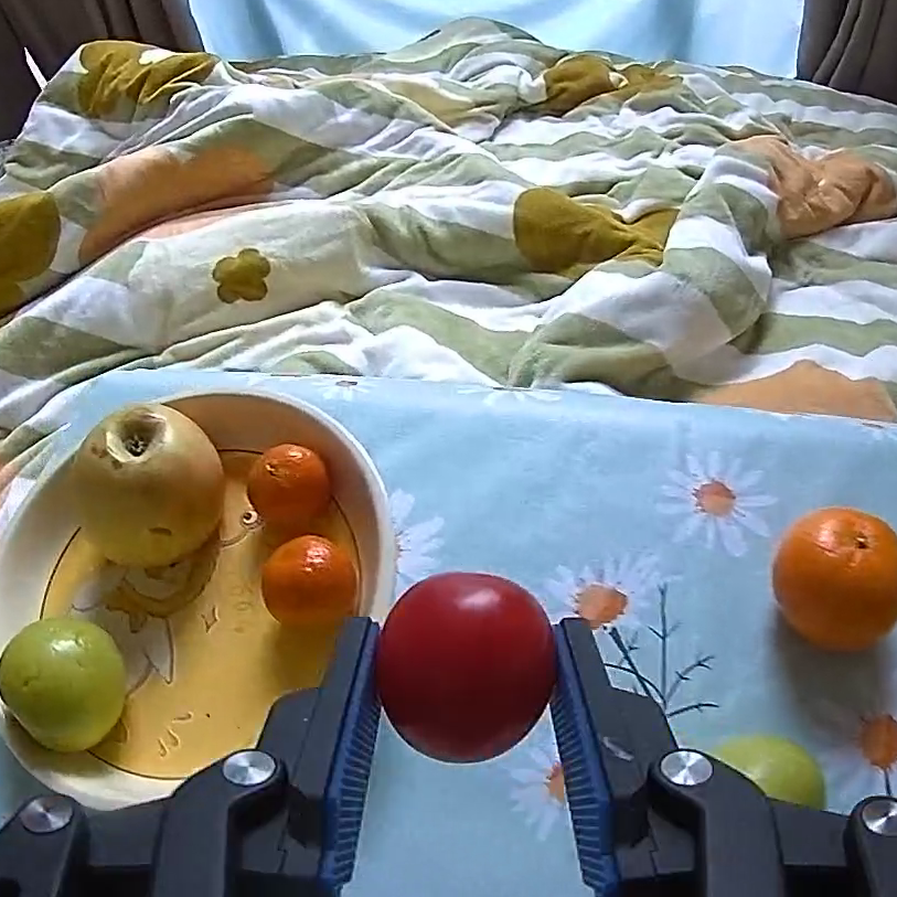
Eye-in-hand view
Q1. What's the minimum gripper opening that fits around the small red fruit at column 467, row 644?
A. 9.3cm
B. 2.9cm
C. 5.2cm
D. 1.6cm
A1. B.

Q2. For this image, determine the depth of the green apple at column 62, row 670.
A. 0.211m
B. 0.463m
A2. A.

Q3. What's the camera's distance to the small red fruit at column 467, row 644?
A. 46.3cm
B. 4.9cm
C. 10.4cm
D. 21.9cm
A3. C.

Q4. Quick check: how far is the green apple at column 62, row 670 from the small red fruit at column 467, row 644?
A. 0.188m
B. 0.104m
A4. A.

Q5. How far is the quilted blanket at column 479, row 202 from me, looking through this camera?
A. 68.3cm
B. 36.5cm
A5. A.

